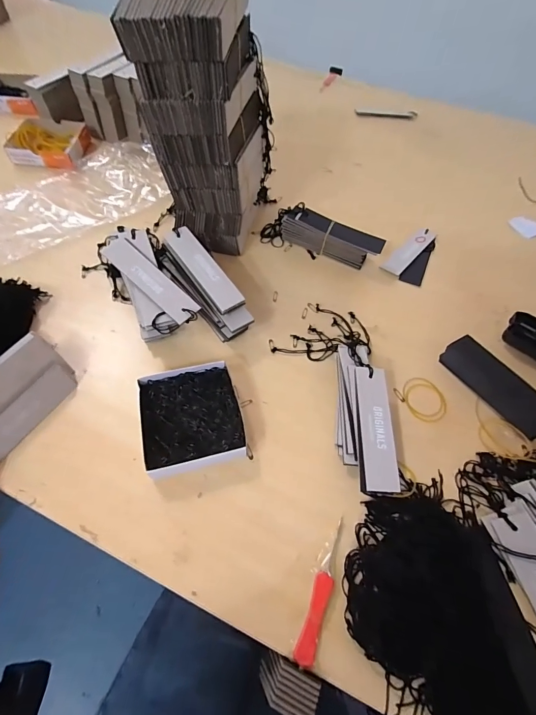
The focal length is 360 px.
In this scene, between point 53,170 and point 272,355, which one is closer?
point 272,355

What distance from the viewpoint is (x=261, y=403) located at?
40.0 cm

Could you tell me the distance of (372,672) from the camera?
27.6 centimetres

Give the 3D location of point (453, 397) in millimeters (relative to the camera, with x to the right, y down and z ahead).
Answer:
(215, 46, 413)

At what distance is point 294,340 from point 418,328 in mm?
170

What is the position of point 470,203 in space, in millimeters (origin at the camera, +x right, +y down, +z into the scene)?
(352, -268, 620)

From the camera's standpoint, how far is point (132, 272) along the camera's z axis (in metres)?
0.390

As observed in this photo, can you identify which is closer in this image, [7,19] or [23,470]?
[23,470]

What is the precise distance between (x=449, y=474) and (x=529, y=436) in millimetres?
104

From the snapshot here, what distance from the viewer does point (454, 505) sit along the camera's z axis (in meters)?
0.344

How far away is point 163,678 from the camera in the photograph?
0.382 meters

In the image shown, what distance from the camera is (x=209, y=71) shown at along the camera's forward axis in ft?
1.124

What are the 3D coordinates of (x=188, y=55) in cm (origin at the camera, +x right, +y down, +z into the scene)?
(-7.4, -28.2, 33.2)

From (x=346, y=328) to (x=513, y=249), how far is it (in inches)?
13.22

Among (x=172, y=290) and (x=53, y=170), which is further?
(x=53, y=170)

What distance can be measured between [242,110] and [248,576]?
490 mm

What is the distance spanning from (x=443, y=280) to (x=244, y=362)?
0.329 metres

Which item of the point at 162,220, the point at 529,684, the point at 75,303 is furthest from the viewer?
the point at 162,220

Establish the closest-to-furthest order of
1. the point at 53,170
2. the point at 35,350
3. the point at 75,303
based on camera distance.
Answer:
the point at 35,350 < the point at 75,303 < the point at 53,170

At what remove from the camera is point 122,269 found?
0.391 meters

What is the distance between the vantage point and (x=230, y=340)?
442mm

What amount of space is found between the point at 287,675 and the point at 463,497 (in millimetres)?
222

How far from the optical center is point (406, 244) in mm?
551
